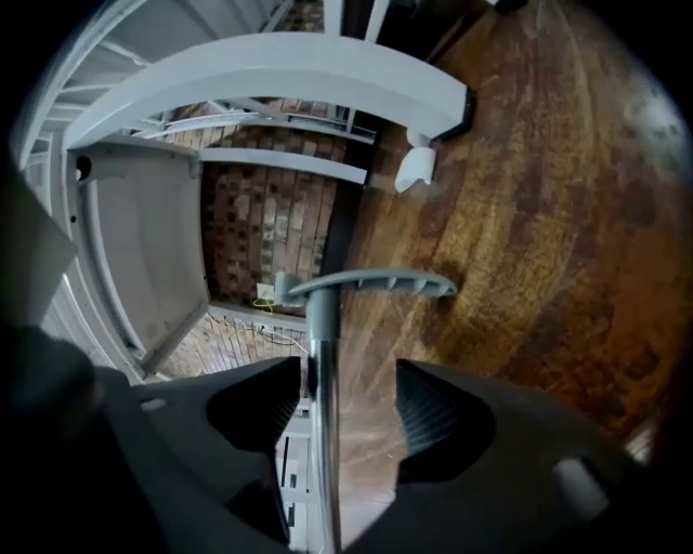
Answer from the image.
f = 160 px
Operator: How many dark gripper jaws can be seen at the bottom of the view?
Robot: Two jaws
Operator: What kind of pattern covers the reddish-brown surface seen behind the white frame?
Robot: Brick
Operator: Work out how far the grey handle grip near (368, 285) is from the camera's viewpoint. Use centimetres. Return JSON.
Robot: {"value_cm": 10.6}
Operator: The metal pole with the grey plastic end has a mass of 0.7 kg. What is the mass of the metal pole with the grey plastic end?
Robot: The metal pole has a mass of 0.7 kg.
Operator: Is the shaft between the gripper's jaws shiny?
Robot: Yes, it is shiny.
